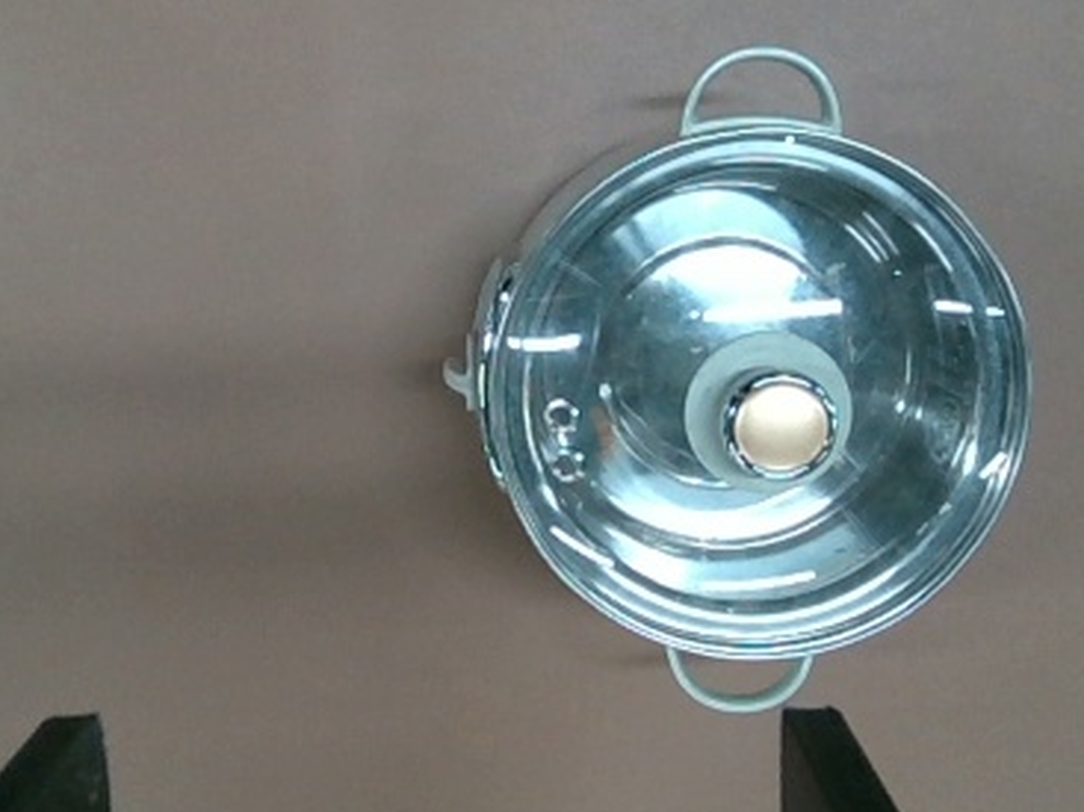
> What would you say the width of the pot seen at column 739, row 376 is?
25.1 centimetres.
